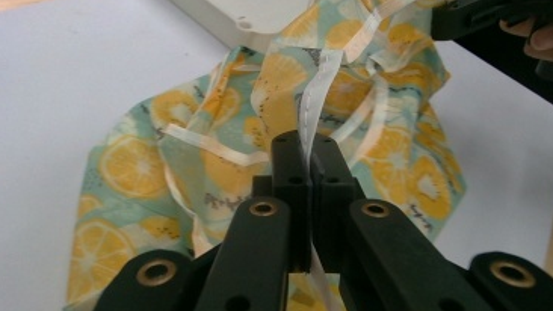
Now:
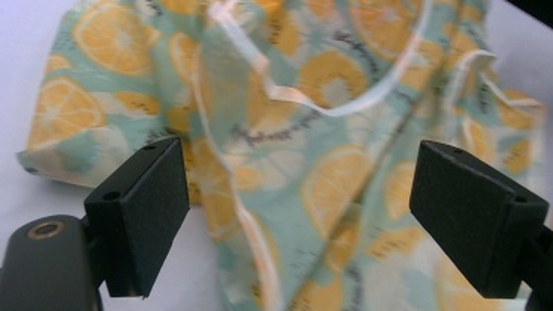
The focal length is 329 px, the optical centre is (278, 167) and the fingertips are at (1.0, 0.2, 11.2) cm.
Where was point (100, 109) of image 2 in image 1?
[131, 245]
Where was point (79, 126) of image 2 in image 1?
[115, 269]
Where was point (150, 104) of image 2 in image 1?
[172, 227]
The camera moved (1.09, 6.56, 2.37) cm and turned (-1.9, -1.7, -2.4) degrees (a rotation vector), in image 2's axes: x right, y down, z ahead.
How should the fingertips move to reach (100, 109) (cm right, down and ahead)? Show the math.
Match in image 1: (131, 245)
Lens distortion: small
Corrected for the turn = (131, 245) rotated by (1.9, 1.7, 2.4) degrees = (141, 227)
Shift in y = 227 - 109 = 118 px
Pixels from centre = 227 - 167 = 60 px
Depth = (focal length * move down - pixels from centre * move ahead) / shift = (329 * 6.56 - 60 * 2.37) / 118 = (2158.24 - 142.2) / 118 = 2016.04 / 118 = 17.1 cm
Right of the camera = (x - centre x) * depth / focal length = (100 - 278) * 17.1 / 329 = -9.3 cm
Down from the camera = (y - centre y) * depth / focal length = (109 - 167) * 17.1 / 329 = -3.0 cm
Offset = (right, down, depth) - fingertips = (-9.3, -3.0, 17.1) - (1.0, 0.2, 11.2) = (-10.3, -3.2, 5.9) cm
Would the fingertips close on that exact spot? no
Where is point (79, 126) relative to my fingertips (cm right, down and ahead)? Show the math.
Match in image 1: (115, 269)
Lens distortion: small
Corrected for the turn = (115, 269) rotated by (1.9, 1.7, 2.4) degrees = (125, 249)
Shift in y = 249 - 126 = 123 px
Pixels from centre = 249 - 167 = 82 px
Depth = (focal length * move down - pixels from centre * move ahead) / shift = (329 * 6.56 - 82 * 2.37) / 123 = (2158.24 - 194.34) / 123 = 1963.9 / 123 = 16.0 cm
Right of the camera ~ -9.8 cm
Down from the camera ~ -2.1 cm
Offset = (right, down, depth) - fingertips = (-9.8, -2.1, 16.0) - (1.0, 0.2, 11.2) = (-10.8, -2.3, 4.8) cm
Would the fingertips close on that exact spot? no
